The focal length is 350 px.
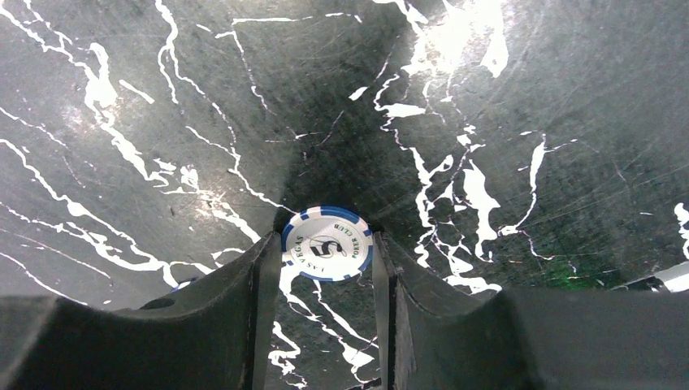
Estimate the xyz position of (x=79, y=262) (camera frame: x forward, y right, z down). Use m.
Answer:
(0.160, -0.122, 0.029)

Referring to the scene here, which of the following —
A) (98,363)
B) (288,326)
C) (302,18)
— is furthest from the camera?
(288,326)

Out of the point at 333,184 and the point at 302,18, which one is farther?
the point at 333,184

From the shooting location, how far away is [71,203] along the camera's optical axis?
0.468 ft

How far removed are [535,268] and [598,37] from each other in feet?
0.32

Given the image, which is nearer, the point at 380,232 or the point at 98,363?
the point at 98,363

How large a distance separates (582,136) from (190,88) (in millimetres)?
137

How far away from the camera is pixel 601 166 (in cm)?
13.1

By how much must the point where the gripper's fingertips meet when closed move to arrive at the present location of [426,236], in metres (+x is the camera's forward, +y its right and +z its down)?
(0.001, 0.042, -0.001)

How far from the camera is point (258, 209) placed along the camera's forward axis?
143mm

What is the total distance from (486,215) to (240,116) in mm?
103

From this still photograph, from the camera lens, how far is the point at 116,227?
0.489 feet

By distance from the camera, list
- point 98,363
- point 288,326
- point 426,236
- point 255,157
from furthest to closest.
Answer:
point 288,326 → point 426,236 → point 255,157 → point 98,363

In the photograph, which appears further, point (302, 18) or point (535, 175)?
point (535, 175)

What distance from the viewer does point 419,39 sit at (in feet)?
0.35

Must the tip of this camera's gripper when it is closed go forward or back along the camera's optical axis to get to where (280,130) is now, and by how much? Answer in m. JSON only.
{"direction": "back", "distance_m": 0.025}

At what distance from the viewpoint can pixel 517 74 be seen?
0.11 metres

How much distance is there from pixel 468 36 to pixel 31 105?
14.8cm

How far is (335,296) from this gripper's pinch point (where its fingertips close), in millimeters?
38

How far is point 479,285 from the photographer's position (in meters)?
0.17

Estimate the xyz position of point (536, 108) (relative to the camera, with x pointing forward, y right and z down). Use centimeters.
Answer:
(11.9, 6.5, -3.1)

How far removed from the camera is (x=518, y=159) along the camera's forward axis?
13.0 centimetres

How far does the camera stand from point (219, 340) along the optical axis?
66 millimetres

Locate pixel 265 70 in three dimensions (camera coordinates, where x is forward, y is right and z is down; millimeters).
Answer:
(113, -26, -41)

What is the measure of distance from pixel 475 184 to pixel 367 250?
5.1 centimetres

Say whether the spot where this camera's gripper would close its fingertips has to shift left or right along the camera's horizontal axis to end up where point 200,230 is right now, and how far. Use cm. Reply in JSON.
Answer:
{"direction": "left", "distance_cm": 5.4}
